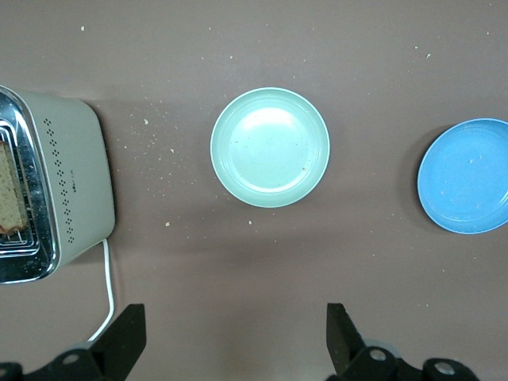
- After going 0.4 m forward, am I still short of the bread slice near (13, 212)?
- No
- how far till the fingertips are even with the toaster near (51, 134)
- 9.3 in
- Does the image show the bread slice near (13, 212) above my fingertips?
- Yes
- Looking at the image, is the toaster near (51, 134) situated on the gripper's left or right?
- Left
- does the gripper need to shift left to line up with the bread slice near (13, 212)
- Yes
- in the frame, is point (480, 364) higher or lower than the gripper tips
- Lower
